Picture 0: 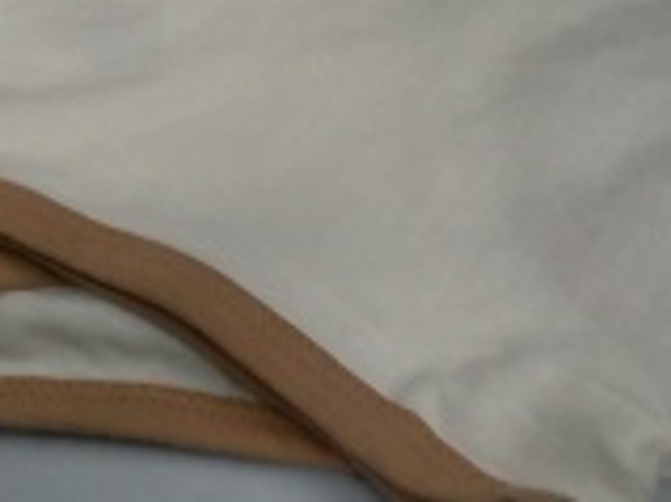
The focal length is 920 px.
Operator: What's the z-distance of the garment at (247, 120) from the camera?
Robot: 189 mm
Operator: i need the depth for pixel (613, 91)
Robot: 216 mm
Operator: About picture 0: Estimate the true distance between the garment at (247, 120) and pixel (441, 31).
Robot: 56 mm
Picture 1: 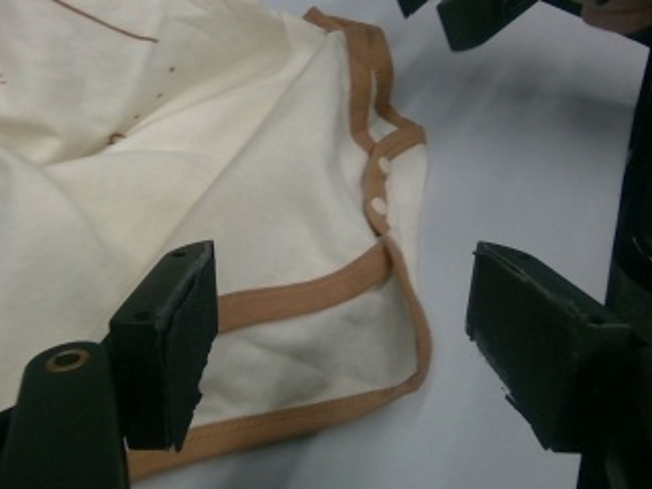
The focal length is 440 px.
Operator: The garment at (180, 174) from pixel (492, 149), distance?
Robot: 175 mm
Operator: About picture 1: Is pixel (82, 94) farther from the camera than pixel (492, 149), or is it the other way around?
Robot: pixel (492, 149)
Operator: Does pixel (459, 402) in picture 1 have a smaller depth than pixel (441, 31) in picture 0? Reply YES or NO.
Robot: YES
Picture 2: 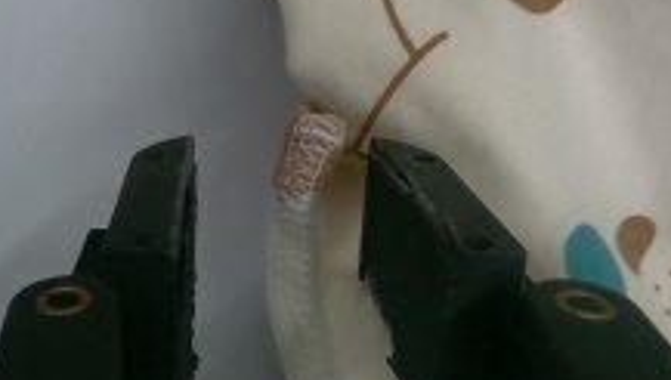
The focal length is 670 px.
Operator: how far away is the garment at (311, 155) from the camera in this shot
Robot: 92 mm
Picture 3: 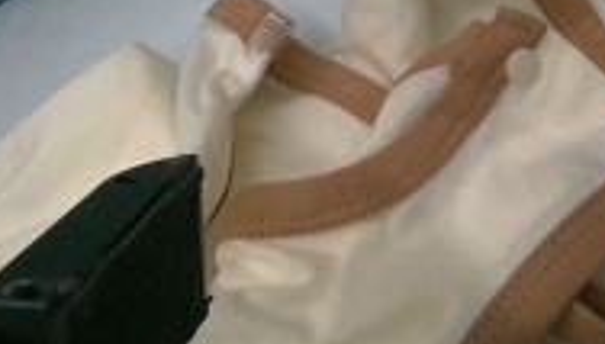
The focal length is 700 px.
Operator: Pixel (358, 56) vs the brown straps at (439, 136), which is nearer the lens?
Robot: the brown straps at (439, 136)
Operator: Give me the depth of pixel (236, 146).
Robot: 181 mm
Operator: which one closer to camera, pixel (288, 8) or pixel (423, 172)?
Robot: pixel (423, 172)
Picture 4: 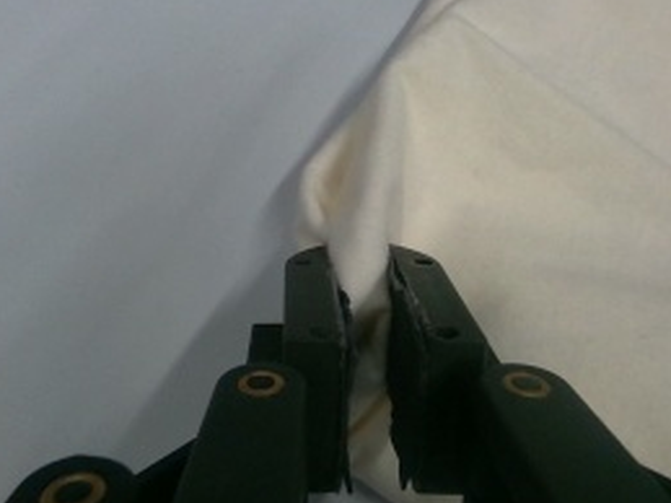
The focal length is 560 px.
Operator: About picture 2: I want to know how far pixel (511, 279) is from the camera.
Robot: 75 mm
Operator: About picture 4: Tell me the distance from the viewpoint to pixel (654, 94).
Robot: 138 mm
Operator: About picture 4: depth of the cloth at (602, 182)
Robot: 118 mm
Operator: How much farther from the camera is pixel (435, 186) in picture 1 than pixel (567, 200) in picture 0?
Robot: 39 mm
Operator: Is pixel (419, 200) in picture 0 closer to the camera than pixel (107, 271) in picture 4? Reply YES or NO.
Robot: NO
